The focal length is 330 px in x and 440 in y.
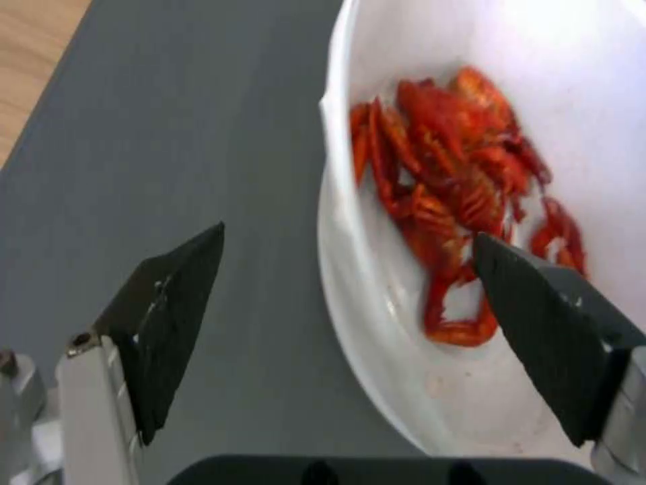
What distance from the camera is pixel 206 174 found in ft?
0.618

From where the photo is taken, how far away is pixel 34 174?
16.1 centimetres

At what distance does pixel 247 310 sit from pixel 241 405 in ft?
0.120

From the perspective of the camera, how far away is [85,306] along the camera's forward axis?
155mm

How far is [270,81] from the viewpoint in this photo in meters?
0.216

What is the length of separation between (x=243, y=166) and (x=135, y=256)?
70mm

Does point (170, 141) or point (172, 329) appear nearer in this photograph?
point (172, 329)

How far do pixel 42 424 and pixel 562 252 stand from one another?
0.857ft

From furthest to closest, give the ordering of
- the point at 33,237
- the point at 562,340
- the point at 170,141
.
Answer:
the point at 170,141
the point at 33,237
the point at 562,340

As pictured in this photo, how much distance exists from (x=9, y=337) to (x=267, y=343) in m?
0.115

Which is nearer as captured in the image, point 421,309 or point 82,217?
point 82,217

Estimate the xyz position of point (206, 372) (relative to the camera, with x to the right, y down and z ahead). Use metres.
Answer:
(-0.059, 0.049, 0.164)

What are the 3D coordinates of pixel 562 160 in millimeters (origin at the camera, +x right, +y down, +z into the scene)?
(161, -42, 218)

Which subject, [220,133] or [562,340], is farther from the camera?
[220,133]

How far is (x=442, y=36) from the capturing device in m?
0.203

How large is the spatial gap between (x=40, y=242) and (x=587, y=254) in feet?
1.034

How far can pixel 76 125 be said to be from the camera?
0.173 metres

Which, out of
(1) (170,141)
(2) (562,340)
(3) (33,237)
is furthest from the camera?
(1) (170,141)

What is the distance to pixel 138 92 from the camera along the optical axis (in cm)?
18.8

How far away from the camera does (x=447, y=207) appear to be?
0.644ft

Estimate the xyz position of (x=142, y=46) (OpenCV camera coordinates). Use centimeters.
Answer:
(-10.9, -8.9, 19.6)

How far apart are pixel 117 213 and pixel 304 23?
0.522ft

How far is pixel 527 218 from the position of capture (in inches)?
8.75
